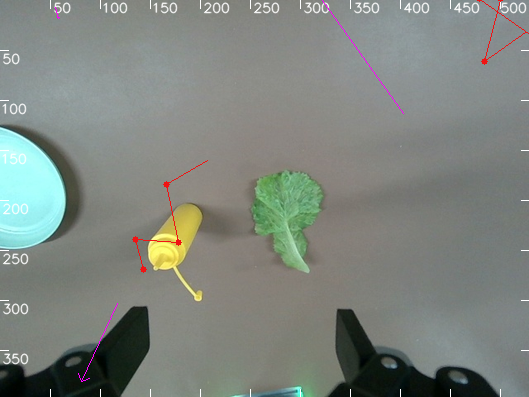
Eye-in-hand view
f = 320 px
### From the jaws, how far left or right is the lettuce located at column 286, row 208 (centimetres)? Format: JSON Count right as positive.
{"right_cm": 4.6}

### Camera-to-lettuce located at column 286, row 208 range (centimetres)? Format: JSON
{"estimate_cm": 51.3}

